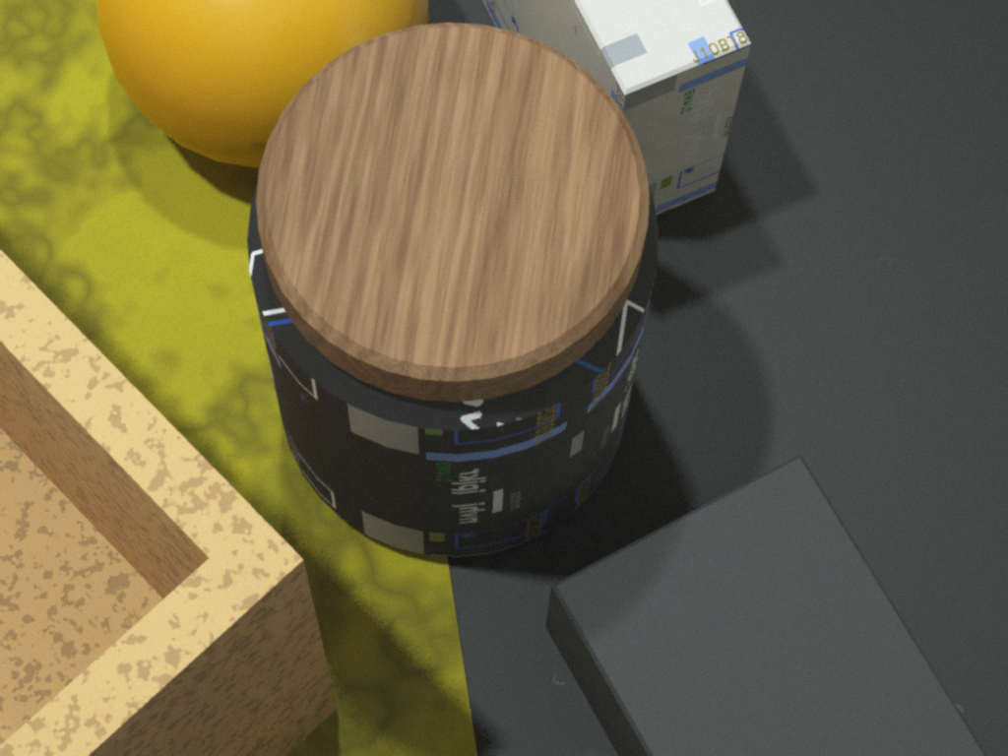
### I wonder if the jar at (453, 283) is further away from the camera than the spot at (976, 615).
no

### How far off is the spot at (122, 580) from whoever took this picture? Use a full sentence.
The estimated depth of the spot at (122, 580) from the camera is 0.518 metres.

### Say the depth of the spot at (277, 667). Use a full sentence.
Looking through the camera, the spot at (277, 667) is about 0.442 metres away.

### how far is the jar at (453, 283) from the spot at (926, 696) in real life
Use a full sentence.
Between the spot at (926, 696) and the jar at (453, 283), the distance is 0.137 metres.

